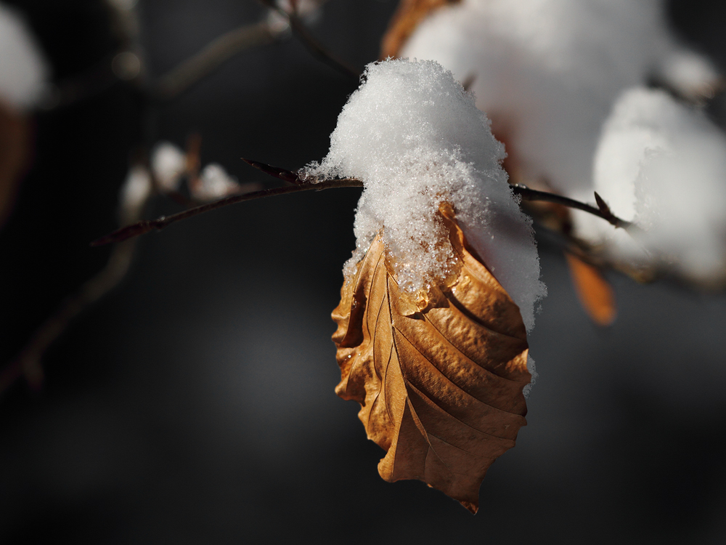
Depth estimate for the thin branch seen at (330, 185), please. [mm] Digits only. 91
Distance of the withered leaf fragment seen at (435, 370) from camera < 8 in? Yes.
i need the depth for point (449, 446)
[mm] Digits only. 104
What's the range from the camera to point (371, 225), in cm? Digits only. 10.5
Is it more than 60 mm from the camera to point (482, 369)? Yes.
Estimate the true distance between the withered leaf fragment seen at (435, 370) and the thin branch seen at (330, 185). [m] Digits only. 0.042
